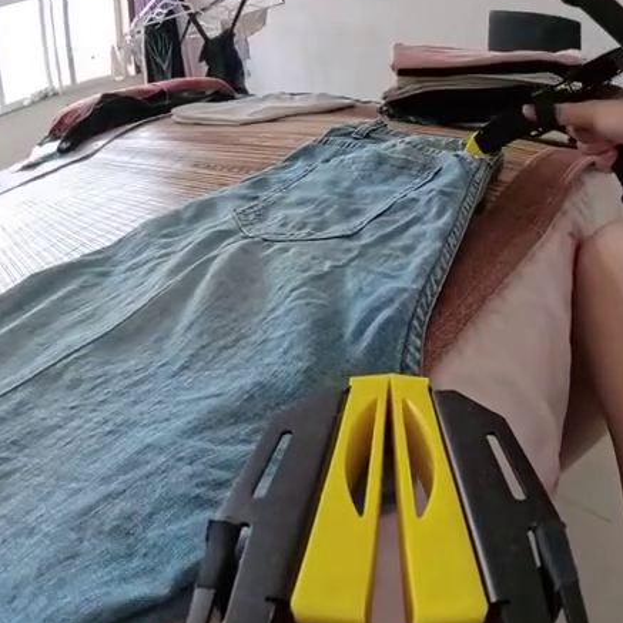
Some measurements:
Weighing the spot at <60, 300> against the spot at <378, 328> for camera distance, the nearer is the spot at <378, 328>.
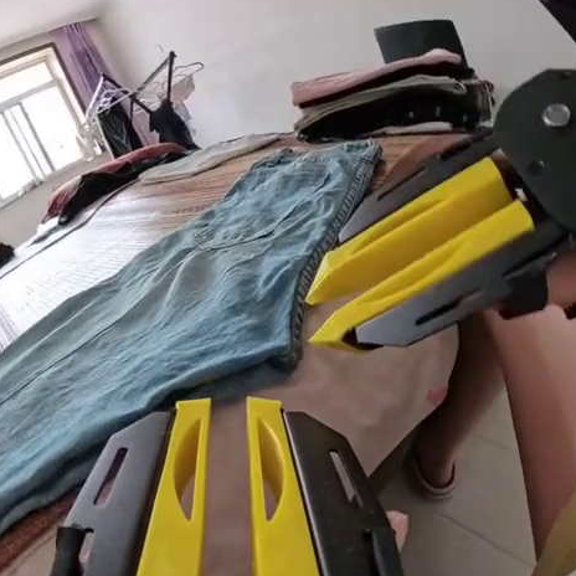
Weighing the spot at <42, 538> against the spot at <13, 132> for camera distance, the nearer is the spot at <42, 538>.
